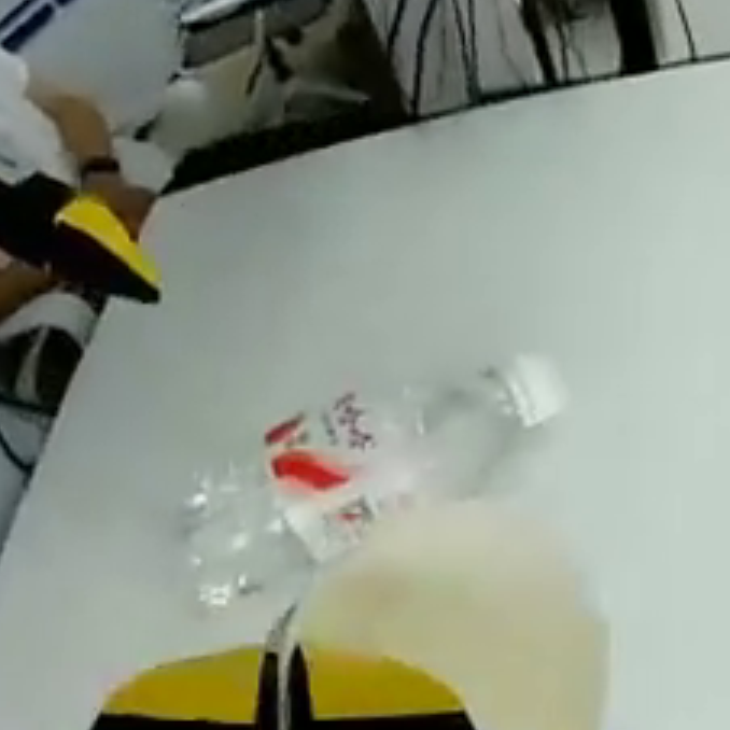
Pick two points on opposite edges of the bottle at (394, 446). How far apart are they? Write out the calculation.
True size ≈ 16.3 cm
Endpoints: (190, 557), (548, 364)
Apparent size = √((548 − 190)² + (557 − 364)²) = 407 px
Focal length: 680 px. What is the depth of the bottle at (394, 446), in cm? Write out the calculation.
Distance from the camera = focal length × true size / apparent size = 680 × 16.3 / 407 = 27.2 cm
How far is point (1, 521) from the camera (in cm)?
39.4
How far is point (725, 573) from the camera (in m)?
0.198
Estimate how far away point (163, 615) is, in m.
0.295
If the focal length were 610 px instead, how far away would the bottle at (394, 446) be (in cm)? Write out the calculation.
Distance from the camera = focal length × true size / apparent size = 610 × 16.3 / 407 = 24.4 cm
